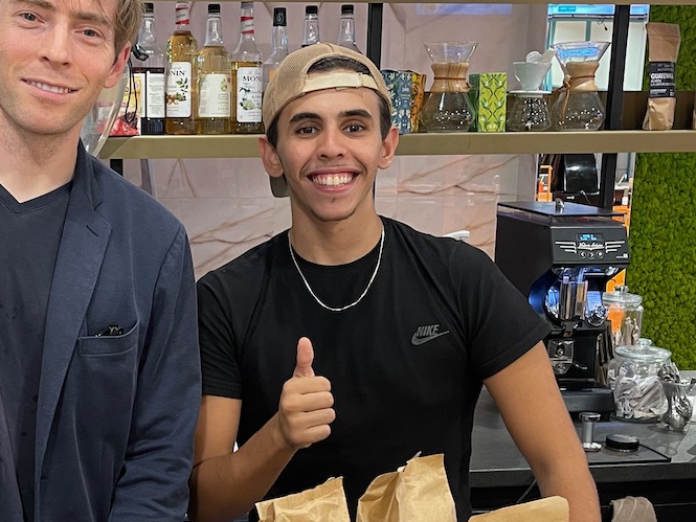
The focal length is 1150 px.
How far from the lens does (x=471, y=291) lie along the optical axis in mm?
1924

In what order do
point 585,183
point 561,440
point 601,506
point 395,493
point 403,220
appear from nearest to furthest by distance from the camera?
point 395,493 → point 561,440 → point 601,506 → point 585,183 → point 403,220

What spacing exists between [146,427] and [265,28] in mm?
2692

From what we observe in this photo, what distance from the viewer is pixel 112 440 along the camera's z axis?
1.55 m

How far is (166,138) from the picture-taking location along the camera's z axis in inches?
115

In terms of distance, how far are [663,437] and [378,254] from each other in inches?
57.3

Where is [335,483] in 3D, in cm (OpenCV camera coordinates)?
(-1, 22, 112)

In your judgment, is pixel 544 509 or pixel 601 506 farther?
pixel 601 506

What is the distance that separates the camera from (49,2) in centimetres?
146

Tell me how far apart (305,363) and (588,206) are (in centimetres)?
213

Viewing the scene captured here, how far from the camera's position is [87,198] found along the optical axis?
1.57m

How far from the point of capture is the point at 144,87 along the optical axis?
2.93 m

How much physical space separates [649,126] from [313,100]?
191 centimetres

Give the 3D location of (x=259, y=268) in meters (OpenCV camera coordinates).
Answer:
(-0.15, 0.01, 1.93)

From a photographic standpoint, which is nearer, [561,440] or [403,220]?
[561,440]

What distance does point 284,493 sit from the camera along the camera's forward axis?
190 cm

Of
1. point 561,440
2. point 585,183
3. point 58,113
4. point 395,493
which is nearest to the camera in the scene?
point 395,493

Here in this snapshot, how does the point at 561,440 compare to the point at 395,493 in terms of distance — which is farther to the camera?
the point at 561,440

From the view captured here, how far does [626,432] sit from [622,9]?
1340mm

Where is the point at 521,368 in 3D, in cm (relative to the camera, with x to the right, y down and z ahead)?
(27, 17, 189)

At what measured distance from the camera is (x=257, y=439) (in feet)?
5.32

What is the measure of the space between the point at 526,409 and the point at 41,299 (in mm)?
799

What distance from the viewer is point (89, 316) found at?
1.52m
